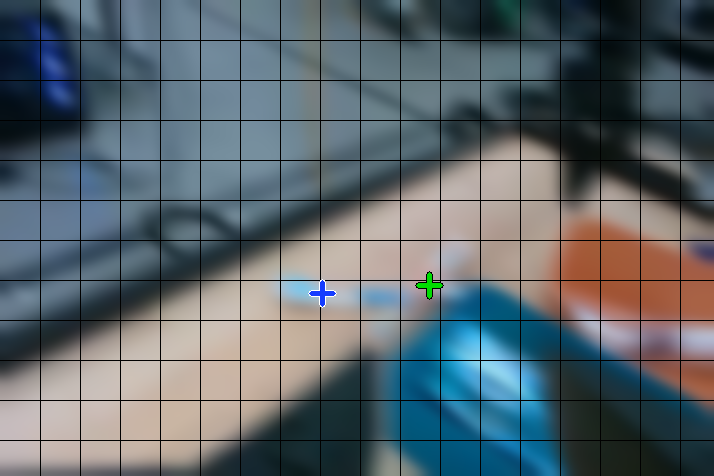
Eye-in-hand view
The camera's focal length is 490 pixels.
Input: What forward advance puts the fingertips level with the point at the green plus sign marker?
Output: 31.5 cm.
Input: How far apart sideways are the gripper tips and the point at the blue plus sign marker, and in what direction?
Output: 8.9 cm left.
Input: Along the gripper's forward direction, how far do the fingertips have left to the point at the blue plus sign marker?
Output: 29.2 cm.
